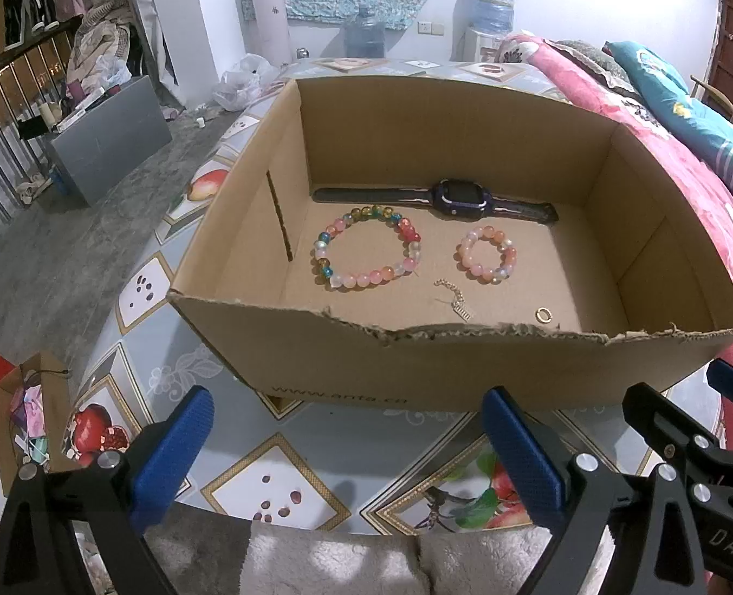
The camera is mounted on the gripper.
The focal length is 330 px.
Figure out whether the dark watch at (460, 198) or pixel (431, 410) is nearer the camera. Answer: Pixel (431, 410)
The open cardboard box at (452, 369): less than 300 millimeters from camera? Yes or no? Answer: Yes
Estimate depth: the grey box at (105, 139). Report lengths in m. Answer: 0.994 meters
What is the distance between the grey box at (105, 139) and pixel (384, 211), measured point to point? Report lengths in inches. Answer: 58.1 inches
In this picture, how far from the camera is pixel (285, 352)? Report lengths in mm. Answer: 136 millimeters
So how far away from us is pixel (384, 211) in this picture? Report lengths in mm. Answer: 288 millimeters
